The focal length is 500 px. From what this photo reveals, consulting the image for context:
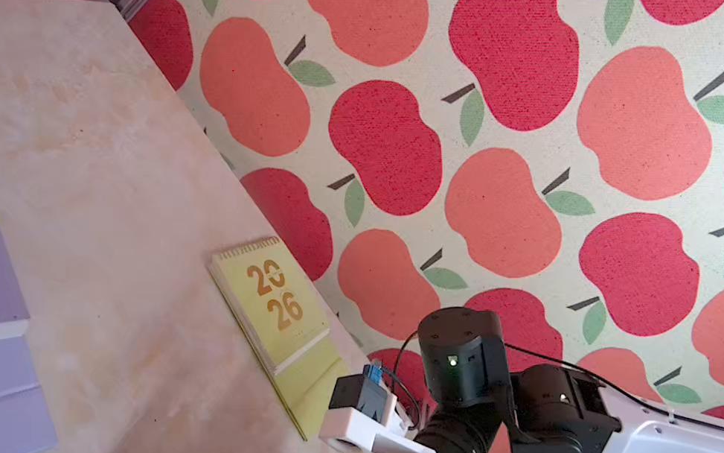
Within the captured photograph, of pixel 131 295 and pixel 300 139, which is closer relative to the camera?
pixel 131 295

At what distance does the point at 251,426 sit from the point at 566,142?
1.684ft

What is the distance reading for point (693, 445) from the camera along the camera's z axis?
38.7 centimetres

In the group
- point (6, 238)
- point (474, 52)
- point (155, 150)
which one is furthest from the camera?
point (474, 52)

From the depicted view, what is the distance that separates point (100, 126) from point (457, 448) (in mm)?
453

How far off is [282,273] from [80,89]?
288 millimetres

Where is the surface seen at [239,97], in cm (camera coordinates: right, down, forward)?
(-18.0, -17.4, 74.5)

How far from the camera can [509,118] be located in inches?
26.62

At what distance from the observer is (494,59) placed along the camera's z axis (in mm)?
660

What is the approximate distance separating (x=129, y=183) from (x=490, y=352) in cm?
38.4

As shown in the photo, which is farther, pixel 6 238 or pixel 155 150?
pixel 155 150

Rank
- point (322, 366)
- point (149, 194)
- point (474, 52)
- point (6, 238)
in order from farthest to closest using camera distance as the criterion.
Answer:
point (474, 52)
point (322, 366)
point (149, 194)
point (6, 238)

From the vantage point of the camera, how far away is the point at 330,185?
2.476 ft

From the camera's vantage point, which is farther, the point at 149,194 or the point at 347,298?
the point at 347,298

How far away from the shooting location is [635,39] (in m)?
0.621

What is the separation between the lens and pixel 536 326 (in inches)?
29.70

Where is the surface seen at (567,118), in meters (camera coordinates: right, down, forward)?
(0.268, -0.130, 0.662)

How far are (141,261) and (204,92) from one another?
0.359 meters

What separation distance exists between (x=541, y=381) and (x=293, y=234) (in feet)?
1.560

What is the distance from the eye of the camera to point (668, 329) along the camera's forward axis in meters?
0.719

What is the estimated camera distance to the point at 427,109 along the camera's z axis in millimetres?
694

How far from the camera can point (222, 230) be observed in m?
0.605

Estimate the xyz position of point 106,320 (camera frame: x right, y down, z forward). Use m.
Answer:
(-0.208, 0.072, 0.403)
